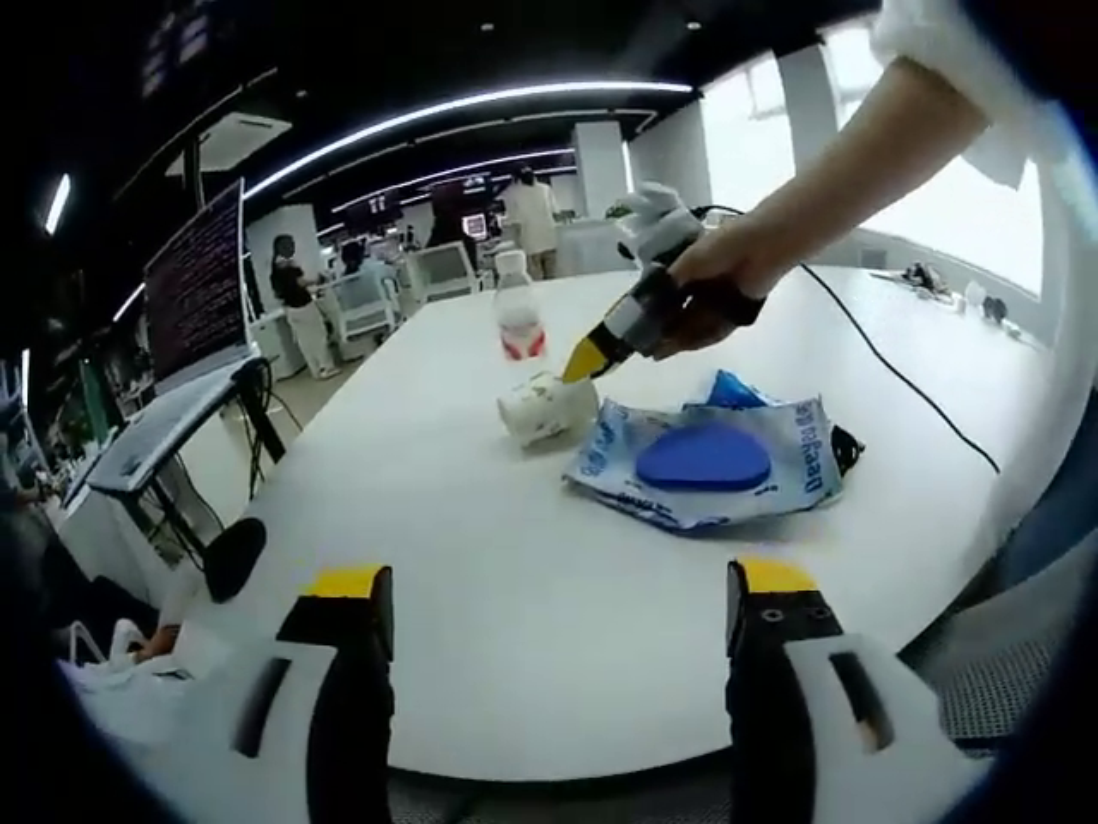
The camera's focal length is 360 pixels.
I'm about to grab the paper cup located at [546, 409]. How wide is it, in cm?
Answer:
roughly 6.2 cm
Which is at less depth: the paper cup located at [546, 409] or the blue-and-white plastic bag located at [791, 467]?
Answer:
The blue-and-white plastic bag, by the look of it.
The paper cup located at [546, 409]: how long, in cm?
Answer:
Around 9.3 cm, longest side.
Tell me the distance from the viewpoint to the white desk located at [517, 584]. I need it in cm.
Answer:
Roughly 22.1 cm from the viewpoint.
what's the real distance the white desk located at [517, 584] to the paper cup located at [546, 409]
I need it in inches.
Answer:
It comes to 6.3 in.
